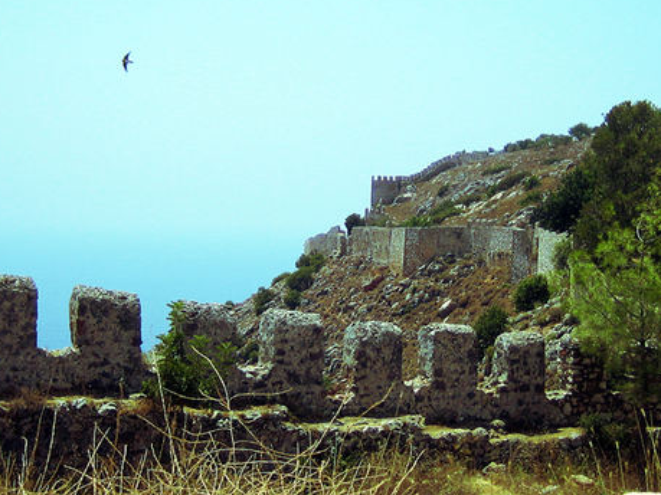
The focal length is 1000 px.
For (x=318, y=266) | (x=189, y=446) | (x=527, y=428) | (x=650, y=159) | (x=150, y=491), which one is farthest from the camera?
(x=318, y=266)

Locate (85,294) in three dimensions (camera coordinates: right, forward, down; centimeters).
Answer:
(-302, 1279, 58)

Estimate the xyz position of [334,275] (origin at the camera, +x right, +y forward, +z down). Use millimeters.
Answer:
(301, 63258, 1762)

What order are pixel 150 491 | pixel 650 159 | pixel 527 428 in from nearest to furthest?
pixel 150 491 → pixel 527 428 → pixel 650 159

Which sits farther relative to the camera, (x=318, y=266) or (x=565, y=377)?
(x=318, y=266)

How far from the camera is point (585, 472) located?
12.1 meters

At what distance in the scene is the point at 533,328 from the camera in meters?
33.6

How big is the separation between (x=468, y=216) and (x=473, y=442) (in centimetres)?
5589

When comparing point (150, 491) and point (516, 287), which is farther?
point (516, 287)

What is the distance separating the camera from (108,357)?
41.8ft

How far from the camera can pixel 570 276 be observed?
15606 millimetres

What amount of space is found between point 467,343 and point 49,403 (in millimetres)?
5334

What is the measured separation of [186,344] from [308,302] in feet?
152

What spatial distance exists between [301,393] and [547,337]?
16131 mm

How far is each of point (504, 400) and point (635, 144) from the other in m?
28.3

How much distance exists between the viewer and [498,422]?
13696 millimetres

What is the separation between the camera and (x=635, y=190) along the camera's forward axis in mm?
38059

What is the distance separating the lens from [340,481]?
279 inches

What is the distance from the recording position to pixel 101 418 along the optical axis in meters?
12.0

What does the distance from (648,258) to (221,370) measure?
6.36 m

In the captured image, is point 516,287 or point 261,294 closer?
point 516,287

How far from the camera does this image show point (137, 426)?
12185 mm

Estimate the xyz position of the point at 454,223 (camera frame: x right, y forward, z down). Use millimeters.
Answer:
(7801, 62796, -1489)
